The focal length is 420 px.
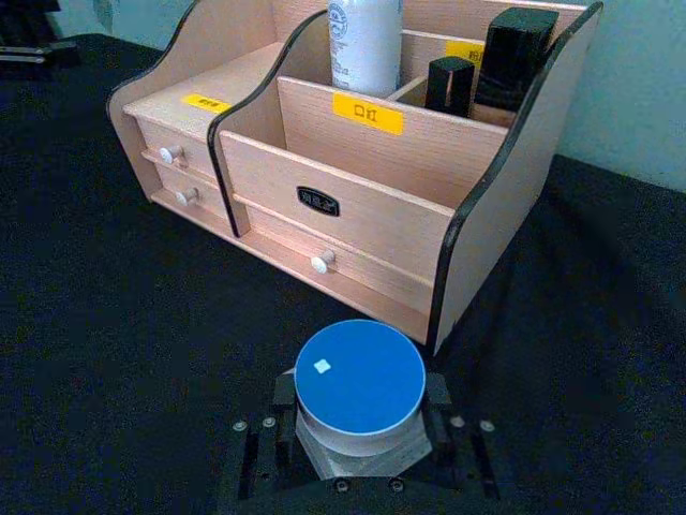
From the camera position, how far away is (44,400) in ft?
0.766

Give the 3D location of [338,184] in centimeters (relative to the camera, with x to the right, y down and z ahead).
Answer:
(-0.1, -3.8, 22.1)

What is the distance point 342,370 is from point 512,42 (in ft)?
0.573

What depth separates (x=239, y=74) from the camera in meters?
0.351

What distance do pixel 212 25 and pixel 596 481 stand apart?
40.2 centimetres

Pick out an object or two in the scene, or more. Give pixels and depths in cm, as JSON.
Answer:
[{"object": "jar", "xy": [359, 378], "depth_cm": 14.7}]

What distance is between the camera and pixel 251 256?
1.014 feet

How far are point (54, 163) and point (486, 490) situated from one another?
0.483 metres

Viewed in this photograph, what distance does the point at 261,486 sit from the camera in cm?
11.4

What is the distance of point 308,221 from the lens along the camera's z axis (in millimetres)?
259

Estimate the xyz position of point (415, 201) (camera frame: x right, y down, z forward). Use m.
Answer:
(0.035, -0.026, 0.198)

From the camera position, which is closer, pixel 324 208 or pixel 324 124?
pixel 324 208

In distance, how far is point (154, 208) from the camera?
1.181 feet

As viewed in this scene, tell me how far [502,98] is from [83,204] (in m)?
0.349

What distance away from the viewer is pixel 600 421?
207mm

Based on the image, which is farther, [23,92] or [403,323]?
[23,92]

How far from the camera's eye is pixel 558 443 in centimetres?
20.1

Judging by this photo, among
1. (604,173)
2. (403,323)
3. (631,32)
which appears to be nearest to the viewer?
(403,323)
